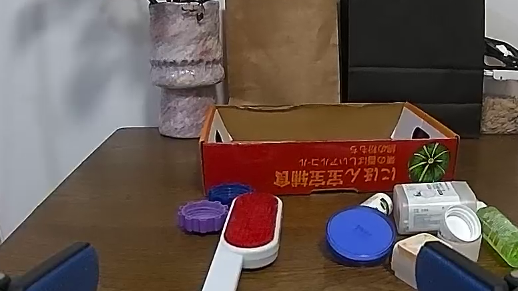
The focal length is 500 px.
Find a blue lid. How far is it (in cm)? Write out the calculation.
Pixel: (358, 235)
Edge pixels: (325, 235), (396, 235)
Size in pixels = 396 - 325 = 71 px
Physical size ≈ 6.7 cm
Distance = focal length × physical size / size in pixels = 500 × 6.7 / 71 = 47.2 cm
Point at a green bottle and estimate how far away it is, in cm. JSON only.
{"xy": [504, 242], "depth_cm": 42.2}
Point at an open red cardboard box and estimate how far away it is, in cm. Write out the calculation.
Pixel: (328, 171)
Edge pixels: (199, 150), (458, 147)
Size in pixels = √((458 - 199)² + (150 - 147)²) = 259 px
Physical size ≈ 32.6 cm
Distance = focal length × physical size / size in pixels = 500 × 32.6 / 259 = 62.9 cm
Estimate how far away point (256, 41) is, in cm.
88.8
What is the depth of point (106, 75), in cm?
96.6
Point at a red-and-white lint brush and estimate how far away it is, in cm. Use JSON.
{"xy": [241, 245], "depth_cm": 43.3}
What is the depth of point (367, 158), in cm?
60.1
